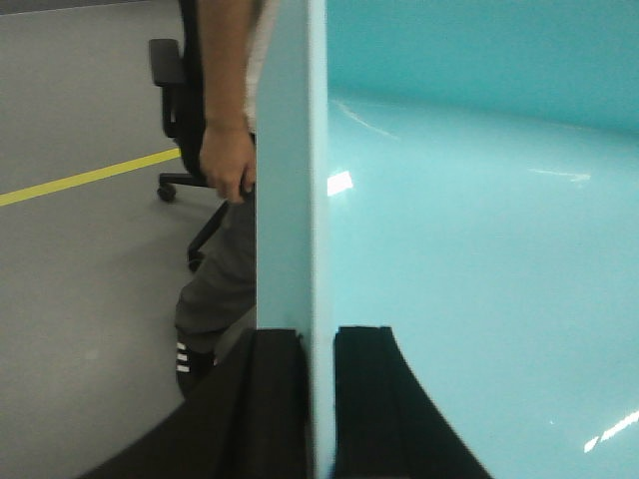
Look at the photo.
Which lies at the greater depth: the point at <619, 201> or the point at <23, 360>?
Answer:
point at <23, 360>
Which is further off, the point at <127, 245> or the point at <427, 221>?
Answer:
point at <127, 245>
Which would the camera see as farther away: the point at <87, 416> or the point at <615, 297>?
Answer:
point at <87, 416>
